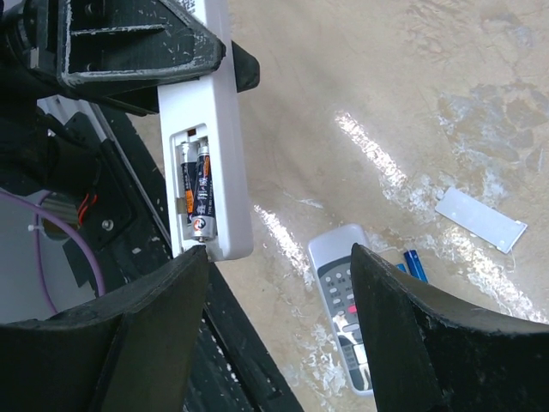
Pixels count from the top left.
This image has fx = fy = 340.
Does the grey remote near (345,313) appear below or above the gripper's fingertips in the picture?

below

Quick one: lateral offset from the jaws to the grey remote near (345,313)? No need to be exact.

right 5 cm

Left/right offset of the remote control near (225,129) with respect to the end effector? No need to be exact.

left 2 cm

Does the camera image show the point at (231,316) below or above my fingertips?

below

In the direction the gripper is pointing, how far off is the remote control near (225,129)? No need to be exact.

4 cm

